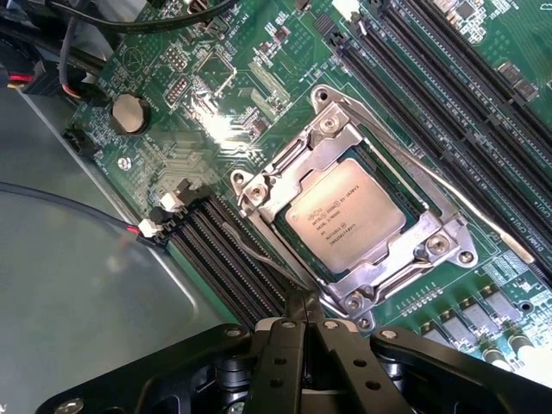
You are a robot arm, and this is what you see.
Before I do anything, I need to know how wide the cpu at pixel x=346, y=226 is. Approximately 4.3 cm.
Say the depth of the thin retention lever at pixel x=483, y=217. Approximately 13.8 cm.
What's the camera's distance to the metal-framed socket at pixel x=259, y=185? Approximately 16.3 cm.
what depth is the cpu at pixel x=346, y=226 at Approximately 15.2 cm.
